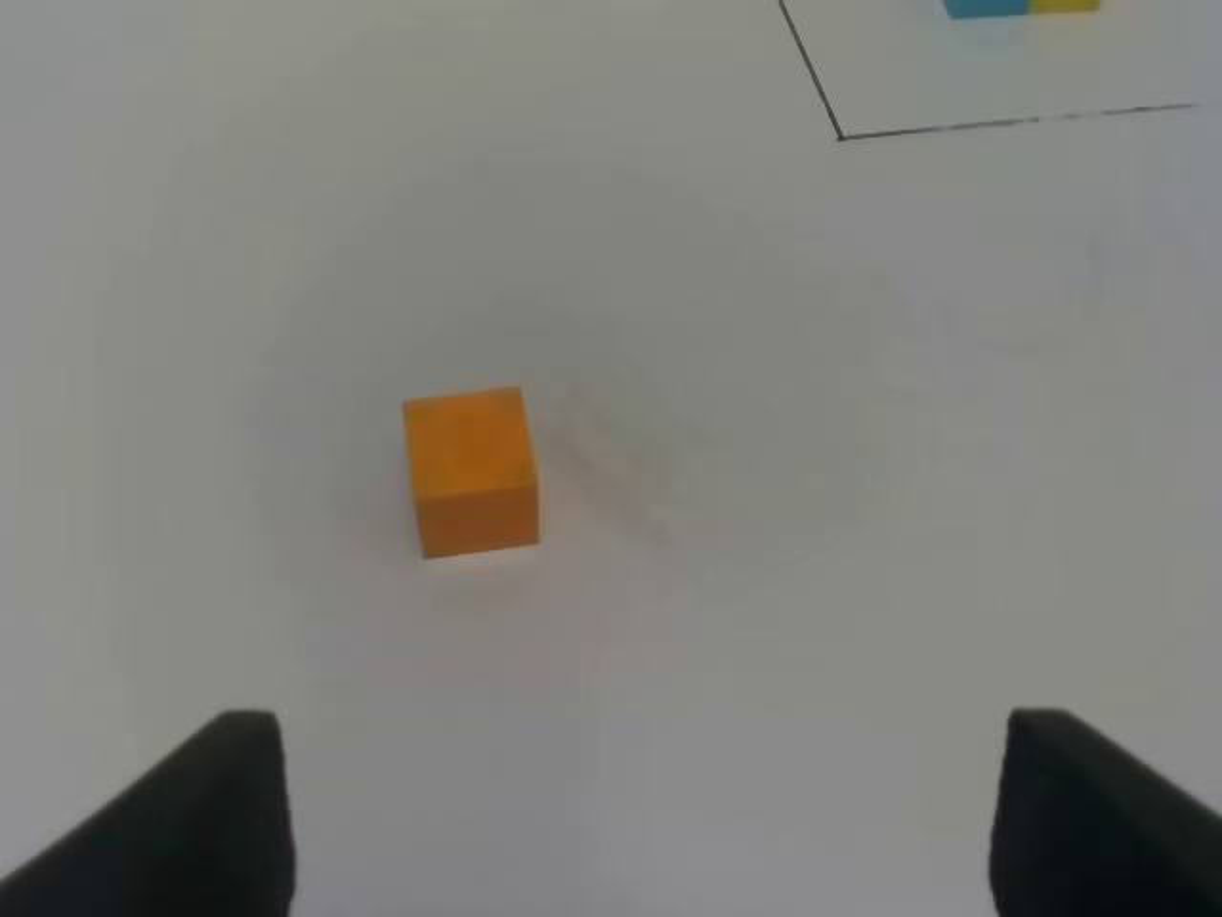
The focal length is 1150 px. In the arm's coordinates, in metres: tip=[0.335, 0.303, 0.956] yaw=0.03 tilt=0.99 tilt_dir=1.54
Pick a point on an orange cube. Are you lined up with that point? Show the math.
Orange cube: at (472, 472)
Where the gripper would land if it went straight down: below the image
Gap right in the image: about -0.032 m
Gap up in the image: about 0.154 m
Image right, in the arm's axes = (cos(yaw), sin(yaw)) = (cos(0.03), sin(0.03)) = (1.000, 0.030)
Image up, in the arm's axes = (-sin(yaw), cos(yaw)) = (-0.030, 1.000)
Move = gap right * image right + gap up * image up = -0.032 * (1.000, 0.030) + 0.154 * (-0.030, 1.000) = (-0.037, 0.153) m
Goal = tip + move = (0.335, 0.303) + (-0.037, 0.153) = (0.298, 0.456) m
Distance to move = sqrt((-0.037)^2 + 0.153^2) = 0.157 m
Lined up (within 0.02 m)? 0.157 >= 0.02, so no
